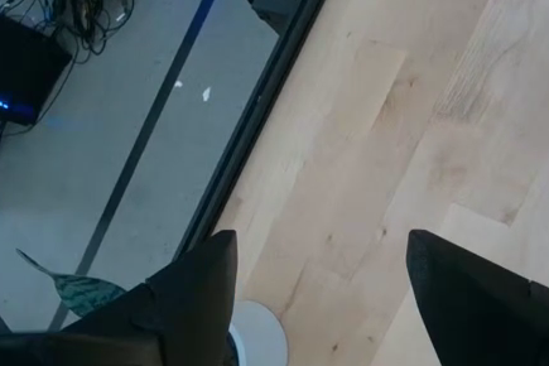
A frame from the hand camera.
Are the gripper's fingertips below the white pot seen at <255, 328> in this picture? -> no
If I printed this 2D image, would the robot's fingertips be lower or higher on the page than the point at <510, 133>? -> lower
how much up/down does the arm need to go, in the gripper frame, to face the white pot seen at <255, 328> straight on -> 18.7 centimetres down
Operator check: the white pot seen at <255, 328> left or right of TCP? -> left
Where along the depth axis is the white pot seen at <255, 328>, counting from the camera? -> 35.5 centimetres
